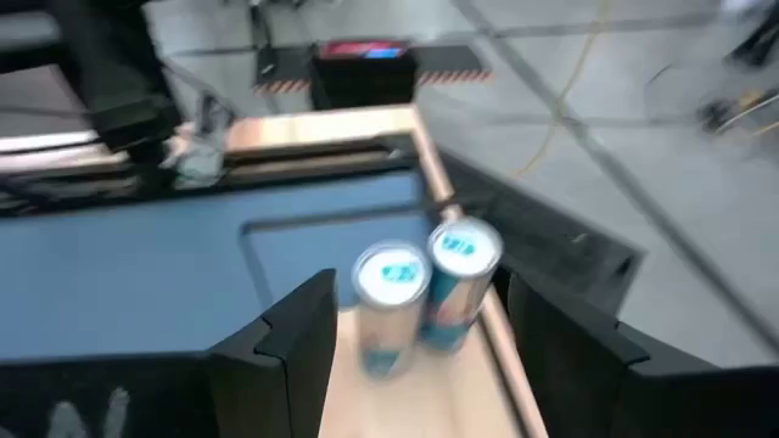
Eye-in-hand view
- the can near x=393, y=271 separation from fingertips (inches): 7
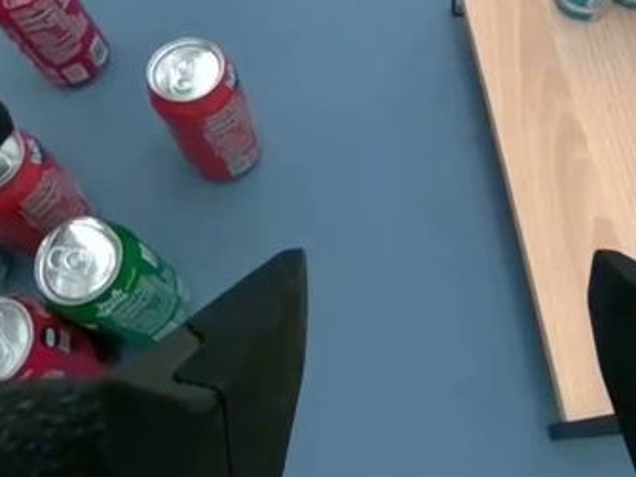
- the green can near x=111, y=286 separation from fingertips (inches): 12
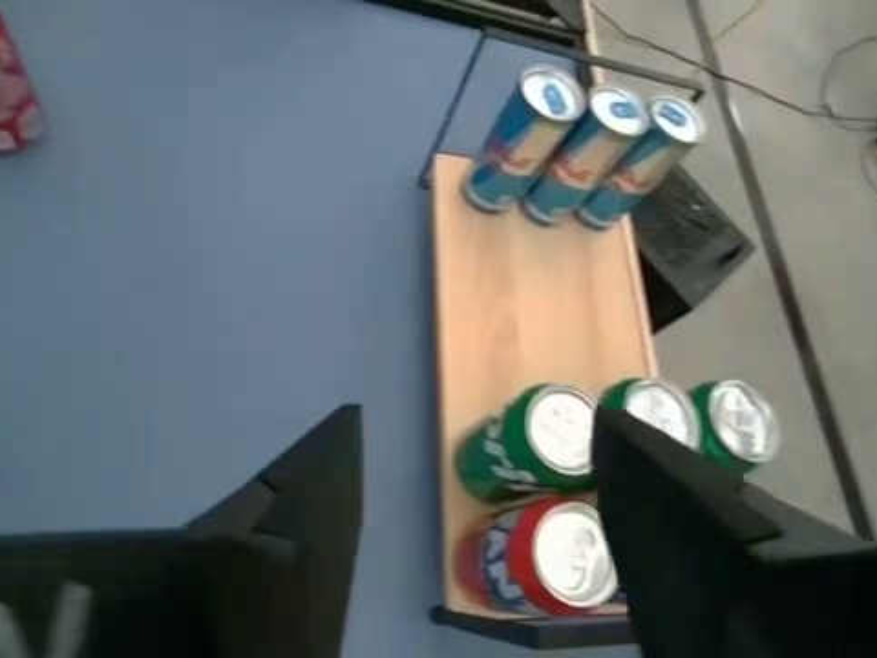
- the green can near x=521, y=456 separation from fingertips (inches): 10
